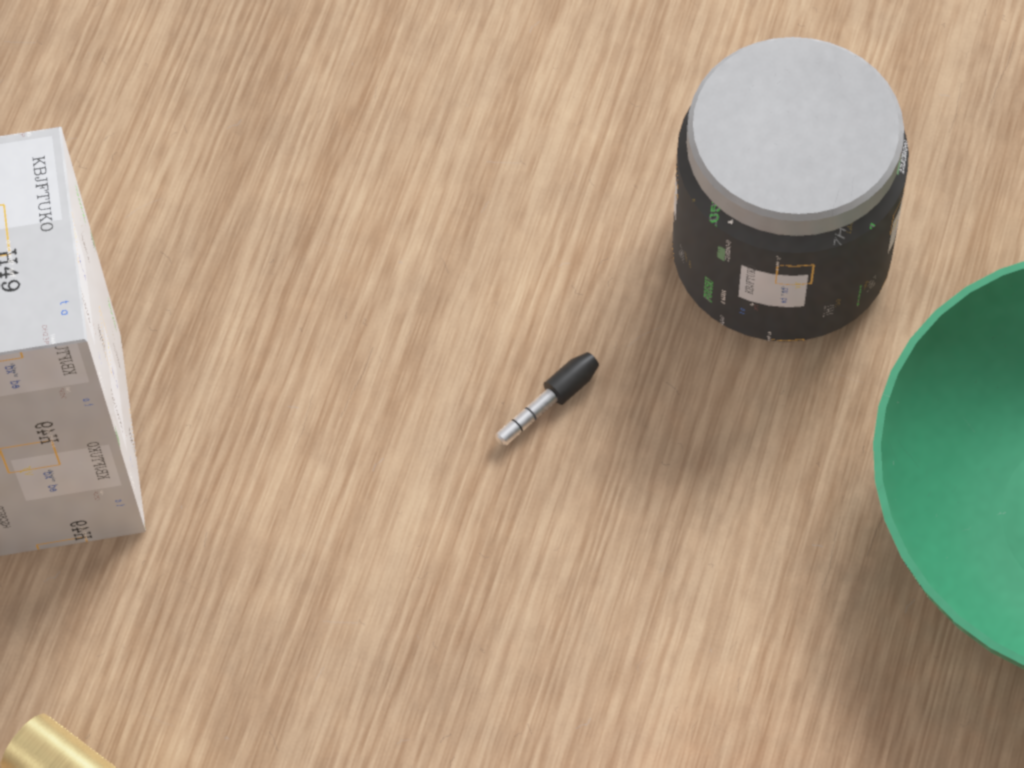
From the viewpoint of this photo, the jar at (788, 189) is 115.8 centimeters away.
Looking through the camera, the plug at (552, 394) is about 122.1 centimeters away.
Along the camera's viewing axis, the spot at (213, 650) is 118.3 centimeters out.
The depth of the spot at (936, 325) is 118.2 centimeters.
